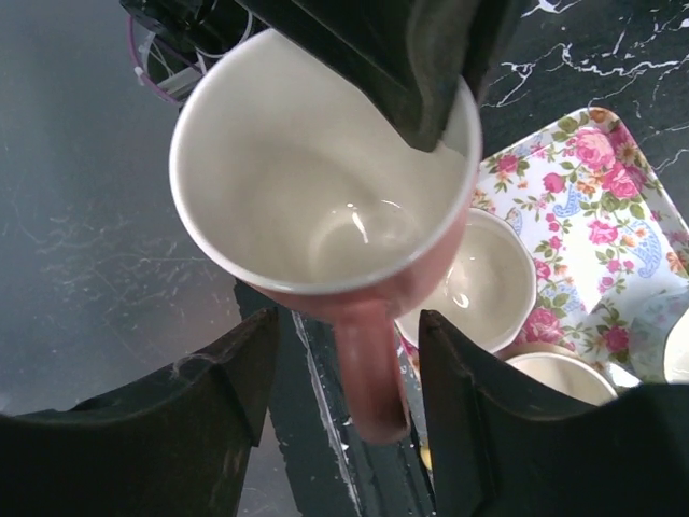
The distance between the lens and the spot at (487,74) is 117 millimetres.
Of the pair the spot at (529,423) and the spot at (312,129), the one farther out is the spot at (312,129).
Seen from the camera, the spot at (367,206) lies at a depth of 189 millimetres.
